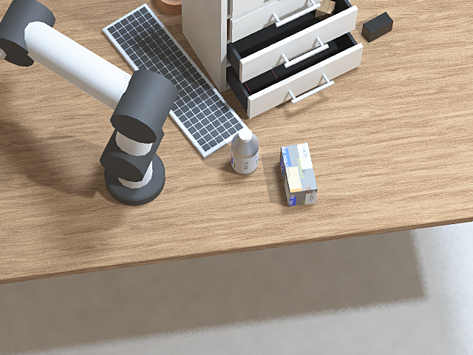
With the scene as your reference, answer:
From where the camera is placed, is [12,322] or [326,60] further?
[12,322]

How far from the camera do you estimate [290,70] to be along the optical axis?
12.561 feet

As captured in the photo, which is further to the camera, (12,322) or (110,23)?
(12,322)

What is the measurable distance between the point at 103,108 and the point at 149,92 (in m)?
0.50

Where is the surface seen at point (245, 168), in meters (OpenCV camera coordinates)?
(0.022, -0.022, 3.682)

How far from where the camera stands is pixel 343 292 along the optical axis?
14.878 ft

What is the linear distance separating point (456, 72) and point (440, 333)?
0.94 meters

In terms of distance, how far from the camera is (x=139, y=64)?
383.1 centimetres

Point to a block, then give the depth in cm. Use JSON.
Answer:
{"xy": [377, 26], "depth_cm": 385.4}

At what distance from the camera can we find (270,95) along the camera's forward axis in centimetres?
372.4

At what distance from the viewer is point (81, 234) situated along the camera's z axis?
365.0 centimetres

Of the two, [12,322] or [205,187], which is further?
[12,322]

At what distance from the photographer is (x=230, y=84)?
12.445 feet

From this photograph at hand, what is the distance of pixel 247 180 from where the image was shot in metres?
3.72

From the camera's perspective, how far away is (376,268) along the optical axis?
4570mm

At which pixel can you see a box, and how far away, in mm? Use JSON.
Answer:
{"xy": [298, 174], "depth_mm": 3638}

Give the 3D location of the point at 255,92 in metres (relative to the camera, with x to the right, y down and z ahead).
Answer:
(0.045, -0.205, 3.792)

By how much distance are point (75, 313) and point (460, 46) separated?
4.514ft

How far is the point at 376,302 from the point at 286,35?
3.542 feet
